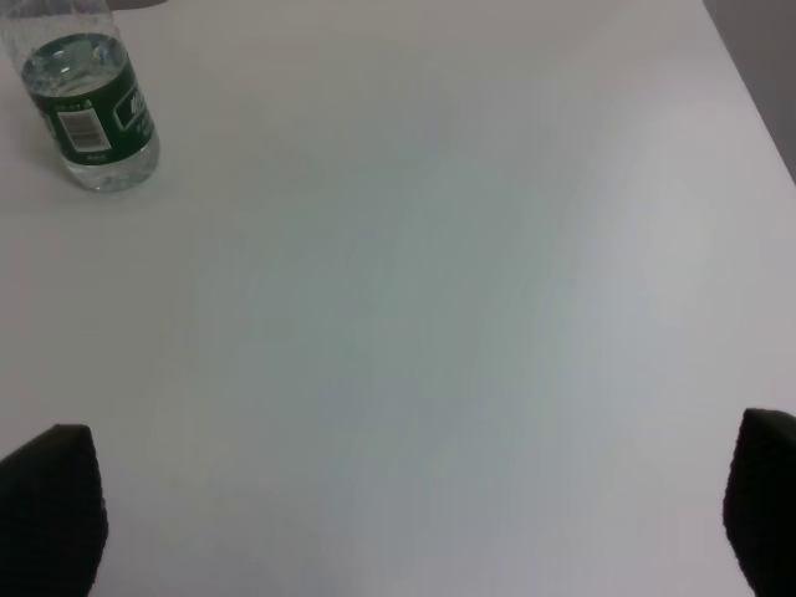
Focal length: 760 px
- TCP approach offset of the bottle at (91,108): 0.347 m.
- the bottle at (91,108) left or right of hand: Left.
